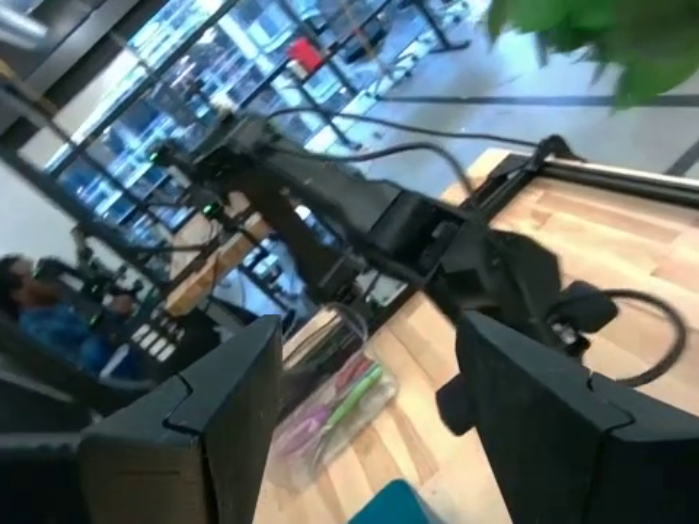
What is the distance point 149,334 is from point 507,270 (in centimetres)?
174.3

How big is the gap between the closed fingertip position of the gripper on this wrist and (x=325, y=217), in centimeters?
34.9

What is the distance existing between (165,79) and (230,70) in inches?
24.77

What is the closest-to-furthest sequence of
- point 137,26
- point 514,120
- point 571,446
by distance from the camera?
point 571,446 < point 514,120 < point 137,26

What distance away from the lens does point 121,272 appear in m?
2.151

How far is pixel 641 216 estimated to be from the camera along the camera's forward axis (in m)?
0.588

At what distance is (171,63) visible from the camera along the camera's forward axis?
441.9 cm

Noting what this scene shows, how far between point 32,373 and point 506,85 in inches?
131.16

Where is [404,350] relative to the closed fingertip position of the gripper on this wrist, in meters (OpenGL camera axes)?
(0.073, -0.112, -0.596)

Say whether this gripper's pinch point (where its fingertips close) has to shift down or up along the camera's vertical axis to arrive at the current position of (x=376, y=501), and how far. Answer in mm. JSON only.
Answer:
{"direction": "down", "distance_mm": 220}

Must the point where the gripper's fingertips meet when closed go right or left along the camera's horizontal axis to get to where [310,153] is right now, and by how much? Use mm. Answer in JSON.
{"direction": "left", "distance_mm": 46}

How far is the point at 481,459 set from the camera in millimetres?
504

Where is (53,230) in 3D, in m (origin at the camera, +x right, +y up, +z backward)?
(-2.573, 0.271, -3.997)

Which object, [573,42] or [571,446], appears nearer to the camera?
[571,446]

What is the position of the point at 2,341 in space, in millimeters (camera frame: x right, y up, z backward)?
(-454, -104, -599)

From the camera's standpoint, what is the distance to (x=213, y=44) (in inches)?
174.49

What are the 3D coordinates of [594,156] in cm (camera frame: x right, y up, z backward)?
(109.0, 47.0, -213.2)

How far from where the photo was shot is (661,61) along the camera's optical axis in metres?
0.225

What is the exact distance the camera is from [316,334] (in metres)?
0.853

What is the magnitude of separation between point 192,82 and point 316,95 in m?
1.197

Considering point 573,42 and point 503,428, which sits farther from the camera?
point 573,42

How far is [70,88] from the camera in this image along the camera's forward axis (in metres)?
4.363

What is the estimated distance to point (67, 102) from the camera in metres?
4.384

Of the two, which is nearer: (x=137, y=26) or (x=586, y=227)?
(x=586, y=227)

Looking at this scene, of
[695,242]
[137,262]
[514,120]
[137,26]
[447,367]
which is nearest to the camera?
[695,242]

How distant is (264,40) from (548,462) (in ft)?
16.340

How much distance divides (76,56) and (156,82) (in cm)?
74.8
